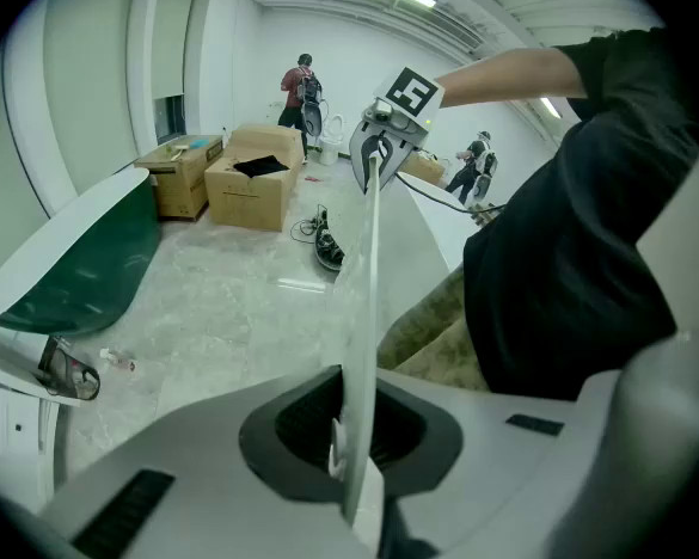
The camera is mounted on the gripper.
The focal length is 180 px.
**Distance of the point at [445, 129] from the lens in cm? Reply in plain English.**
Relative to the camera, the point at [445, 129] sits at a depth of 272 centimeters.

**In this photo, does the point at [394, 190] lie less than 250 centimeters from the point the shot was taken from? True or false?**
true

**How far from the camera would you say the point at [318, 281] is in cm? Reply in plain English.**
The point at [318, 281] appears at a camera distance of 122 centimeters.

